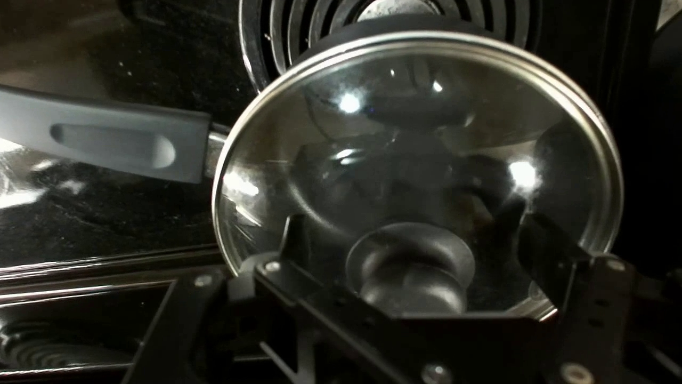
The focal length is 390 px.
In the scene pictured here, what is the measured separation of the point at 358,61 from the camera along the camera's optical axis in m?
0.146

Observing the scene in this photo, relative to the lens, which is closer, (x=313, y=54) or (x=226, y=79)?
(x=313, y=54)

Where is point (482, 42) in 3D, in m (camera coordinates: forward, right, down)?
(0.141, 0.050, -0.054)

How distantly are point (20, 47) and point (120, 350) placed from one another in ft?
1.075

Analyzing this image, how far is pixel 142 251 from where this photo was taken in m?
0.352

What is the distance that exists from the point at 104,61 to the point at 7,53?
65mm

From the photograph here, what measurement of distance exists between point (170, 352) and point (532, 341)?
0.080 meters

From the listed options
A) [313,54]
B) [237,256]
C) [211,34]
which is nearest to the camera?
[313,54]

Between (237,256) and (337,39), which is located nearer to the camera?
(337,39)

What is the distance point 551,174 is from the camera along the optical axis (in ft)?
0.591

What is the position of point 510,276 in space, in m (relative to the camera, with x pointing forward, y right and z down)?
(0.206, 0.088, 0.044)

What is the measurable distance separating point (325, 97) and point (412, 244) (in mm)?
69

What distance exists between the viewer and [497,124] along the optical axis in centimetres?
16.7

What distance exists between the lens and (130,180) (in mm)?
311

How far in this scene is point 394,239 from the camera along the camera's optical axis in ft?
0.524

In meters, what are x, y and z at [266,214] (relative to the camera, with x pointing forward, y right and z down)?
(0.197, -0.039, 0.011)

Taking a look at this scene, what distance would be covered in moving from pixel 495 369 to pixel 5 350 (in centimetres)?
59.7

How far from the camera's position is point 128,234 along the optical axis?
13.51 inches

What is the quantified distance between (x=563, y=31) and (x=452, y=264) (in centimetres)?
16.3

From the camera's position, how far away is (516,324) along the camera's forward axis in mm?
96

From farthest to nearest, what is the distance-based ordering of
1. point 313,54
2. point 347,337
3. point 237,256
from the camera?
point 237,256
point 313,54
point 347,337

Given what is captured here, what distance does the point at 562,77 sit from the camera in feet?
0.479

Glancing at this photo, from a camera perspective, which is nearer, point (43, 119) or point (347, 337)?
point (347, 337)
